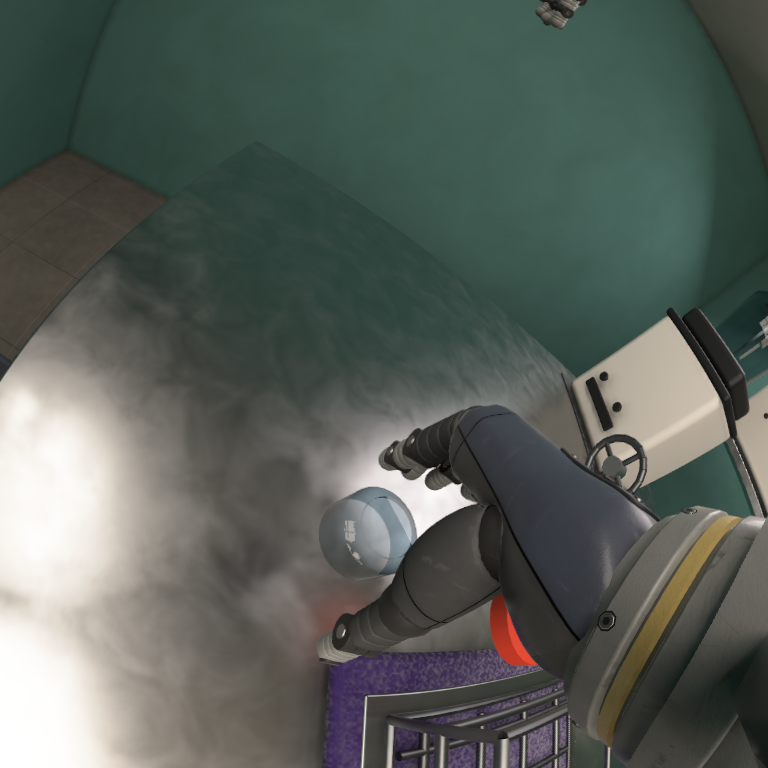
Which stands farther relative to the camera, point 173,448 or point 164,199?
point 164,199

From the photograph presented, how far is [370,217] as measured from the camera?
0.70m

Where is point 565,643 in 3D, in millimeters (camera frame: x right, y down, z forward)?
(37, 52, 54)

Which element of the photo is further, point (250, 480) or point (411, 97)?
point (411, 97)

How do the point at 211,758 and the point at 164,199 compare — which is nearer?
the point at 211,758

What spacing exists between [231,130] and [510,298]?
1776 millimetres

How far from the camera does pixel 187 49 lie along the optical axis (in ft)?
3.22

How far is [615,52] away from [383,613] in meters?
2.04

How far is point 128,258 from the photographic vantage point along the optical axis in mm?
290

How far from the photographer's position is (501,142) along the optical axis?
136.3cm

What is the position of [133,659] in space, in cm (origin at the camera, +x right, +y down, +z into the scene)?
(-15.6, 17.2, 14.3)

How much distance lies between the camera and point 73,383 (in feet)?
0.68

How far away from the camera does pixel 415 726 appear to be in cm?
17.5

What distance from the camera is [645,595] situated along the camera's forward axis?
44 millimetres

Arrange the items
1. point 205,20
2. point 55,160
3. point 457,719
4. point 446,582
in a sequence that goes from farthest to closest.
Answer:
1. point 55,160
2. point 205,20
3. point 457,719
4. point 446,582

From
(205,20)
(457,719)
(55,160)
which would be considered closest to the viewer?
(457,719)

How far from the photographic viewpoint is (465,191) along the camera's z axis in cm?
157.3

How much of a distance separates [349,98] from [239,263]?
1403mm

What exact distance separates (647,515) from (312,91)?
1.79 meters

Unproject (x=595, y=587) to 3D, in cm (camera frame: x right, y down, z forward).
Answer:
(4.1, 4.0, 5.5)

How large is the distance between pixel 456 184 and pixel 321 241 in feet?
4.39

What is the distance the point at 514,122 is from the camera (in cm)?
128.0

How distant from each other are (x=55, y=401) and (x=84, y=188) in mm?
1938
